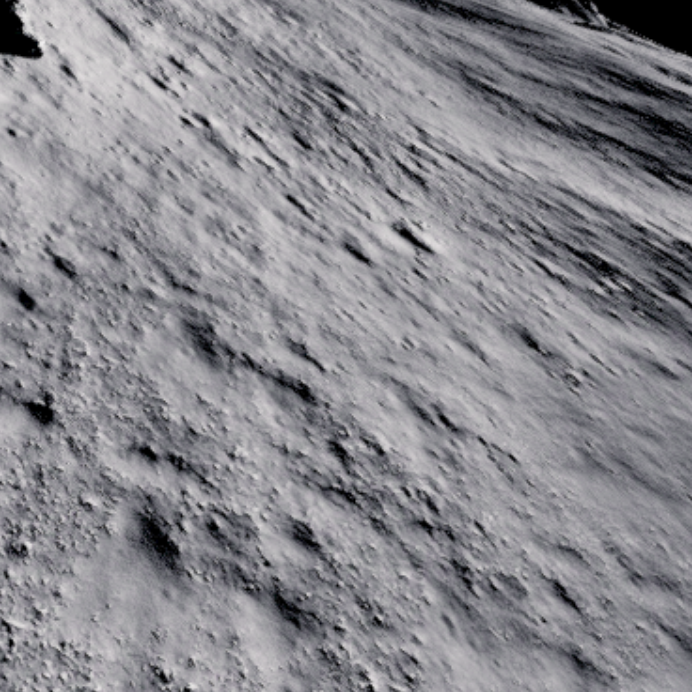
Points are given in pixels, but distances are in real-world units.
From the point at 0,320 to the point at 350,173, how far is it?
14.0 m

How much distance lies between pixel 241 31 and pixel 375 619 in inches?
1128

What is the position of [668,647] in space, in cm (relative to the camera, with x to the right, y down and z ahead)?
(491, 462, 882)

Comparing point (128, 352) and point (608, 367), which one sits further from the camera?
point (608, 367)

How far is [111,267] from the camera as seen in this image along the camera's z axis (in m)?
10.3

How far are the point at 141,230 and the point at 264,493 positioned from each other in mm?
6276

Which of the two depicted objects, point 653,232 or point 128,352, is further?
point 653,232

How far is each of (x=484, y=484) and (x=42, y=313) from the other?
7478 mm

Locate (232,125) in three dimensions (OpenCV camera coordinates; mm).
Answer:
(-3406, -6352, 18790)

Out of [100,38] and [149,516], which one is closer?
[149,516]

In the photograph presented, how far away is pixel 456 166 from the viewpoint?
27.1 meters

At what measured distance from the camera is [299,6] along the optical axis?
1632 inches

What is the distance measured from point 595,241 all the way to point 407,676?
2292cm

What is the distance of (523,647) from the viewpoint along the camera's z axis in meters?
7.66

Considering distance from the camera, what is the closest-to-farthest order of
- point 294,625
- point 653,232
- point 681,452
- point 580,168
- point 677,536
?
point 294,625 < point 677,536 < point 681,452 < point 653,232 < point 580,168

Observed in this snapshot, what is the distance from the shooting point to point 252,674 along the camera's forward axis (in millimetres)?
5858

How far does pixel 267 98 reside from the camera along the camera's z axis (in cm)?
2278

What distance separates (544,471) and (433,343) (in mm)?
3723

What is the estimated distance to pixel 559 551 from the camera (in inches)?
377

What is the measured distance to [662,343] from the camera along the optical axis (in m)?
19.4

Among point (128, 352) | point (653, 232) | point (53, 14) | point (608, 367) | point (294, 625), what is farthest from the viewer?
point (653, 232)

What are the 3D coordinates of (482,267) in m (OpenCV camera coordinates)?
(4.01, -2.18, 18.68)

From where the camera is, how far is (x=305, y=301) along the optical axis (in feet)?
41.1
